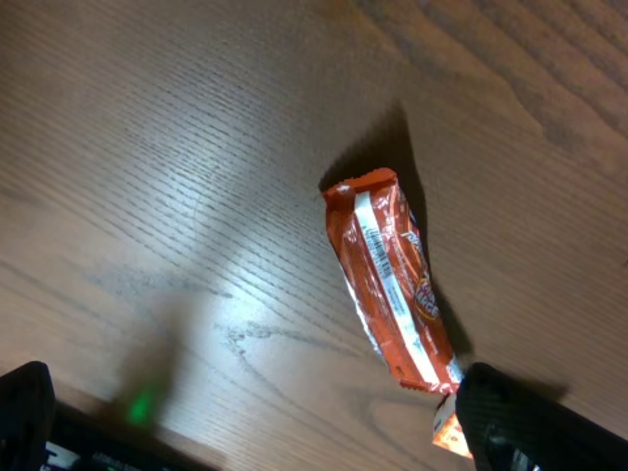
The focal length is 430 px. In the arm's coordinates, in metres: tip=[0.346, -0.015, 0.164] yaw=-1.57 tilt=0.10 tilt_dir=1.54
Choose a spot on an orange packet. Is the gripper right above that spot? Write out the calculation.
Orange packet: at (370, 223)
Spot straight below the gripper: (283, 163)
Gap right in the image: about 0.050 m
Gap up in the image: about -0.023 m
Image right, in the arm's axes = (cos(yaw), sin(yaw)) = (cos(-1.57), sin(-1.57)) = (0.001, -1.000)
Image up, in the arm's axes = (-sin(yaw), cos(yaw)) = (1.000, 0.001)
Move = gap right * image right + gap up * image up = 0.050 * (0.001, -1.000) + (-0.023) * (1.000, 0.001) = (-0.023, -0.050) m
Target = tip + move = (0.346, -0.015) + (-0.023, -0.050) = (0.323, -0.065) m
Distance to move = sqrt((-0.023)^2 + (-0.050)^2) = 0.055 m
Lined up (within 0.02 m)? 0.055 >= 0.02, so no
